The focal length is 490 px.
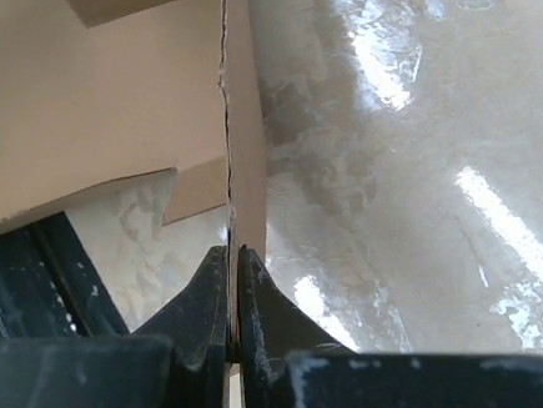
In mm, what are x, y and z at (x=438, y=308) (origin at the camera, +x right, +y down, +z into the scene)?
(99, 62, 300)

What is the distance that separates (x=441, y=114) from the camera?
308 mm

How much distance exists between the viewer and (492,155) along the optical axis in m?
0.297

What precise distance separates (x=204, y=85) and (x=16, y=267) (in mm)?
230

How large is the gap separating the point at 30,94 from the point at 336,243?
261mm

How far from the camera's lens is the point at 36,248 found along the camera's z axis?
1.326 ft

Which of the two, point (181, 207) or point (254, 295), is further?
point (181, 207)

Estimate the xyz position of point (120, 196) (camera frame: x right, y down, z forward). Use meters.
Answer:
(-0.120, -0.006, 0.383)

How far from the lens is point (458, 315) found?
0.972ft

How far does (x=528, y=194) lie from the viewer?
0.948 feet

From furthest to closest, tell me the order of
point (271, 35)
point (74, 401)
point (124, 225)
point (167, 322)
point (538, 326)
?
point (124, 225)
point (271, 35)
point (538, 326)
point (167, 322)
point (74, 401)

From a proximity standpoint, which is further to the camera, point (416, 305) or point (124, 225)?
point (124, 225)

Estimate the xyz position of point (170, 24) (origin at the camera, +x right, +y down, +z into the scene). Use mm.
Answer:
(-74, -132, 354)

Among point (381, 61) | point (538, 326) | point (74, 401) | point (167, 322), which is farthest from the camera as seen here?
point (381, 61)

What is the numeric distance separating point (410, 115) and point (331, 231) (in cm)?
8.9

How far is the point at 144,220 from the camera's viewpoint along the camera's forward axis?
373 millimetres

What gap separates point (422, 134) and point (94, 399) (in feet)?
0.998

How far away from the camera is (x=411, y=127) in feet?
1.027

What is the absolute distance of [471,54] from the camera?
1.000ft

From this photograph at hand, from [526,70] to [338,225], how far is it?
14.3cm

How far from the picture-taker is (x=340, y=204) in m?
0.324

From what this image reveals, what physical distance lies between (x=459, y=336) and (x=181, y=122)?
8.72 inches

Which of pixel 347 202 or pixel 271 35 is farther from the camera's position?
pixel 271 35
